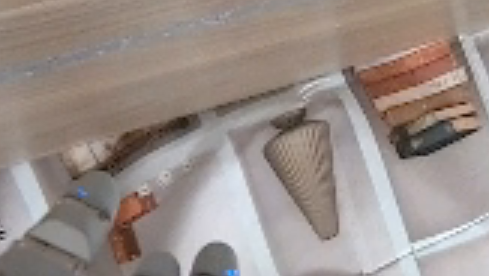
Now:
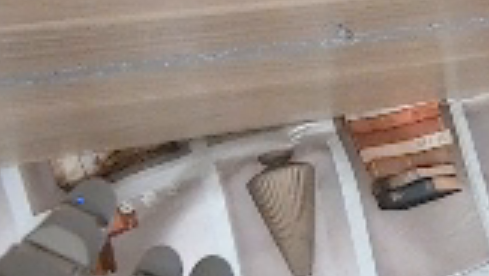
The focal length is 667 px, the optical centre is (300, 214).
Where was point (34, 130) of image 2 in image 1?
[40, 122]
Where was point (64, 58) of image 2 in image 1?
[61, 41]
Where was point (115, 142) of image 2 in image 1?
[124, 124]
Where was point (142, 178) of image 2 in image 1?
[154, 159]
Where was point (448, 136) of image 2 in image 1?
[462, 74]
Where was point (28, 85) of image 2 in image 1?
[28, 75]
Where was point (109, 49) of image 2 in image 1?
[107, 25]
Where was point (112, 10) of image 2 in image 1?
out of view
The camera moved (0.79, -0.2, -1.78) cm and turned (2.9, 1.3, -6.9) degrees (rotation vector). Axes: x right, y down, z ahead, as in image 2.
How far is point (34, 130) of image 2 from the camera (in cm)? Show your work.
Match in image 1: (40, 122)
Lens distortion: small, but non-square pixels can throw off triangulation
Depth ≈ 55.3 cm
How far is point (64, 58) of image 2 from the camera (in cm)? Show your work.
Match in image 1: (61, 41)
Lens distortion: small, but non-square pixels can throw off triangulation
Depth ≈ 40.8 cm
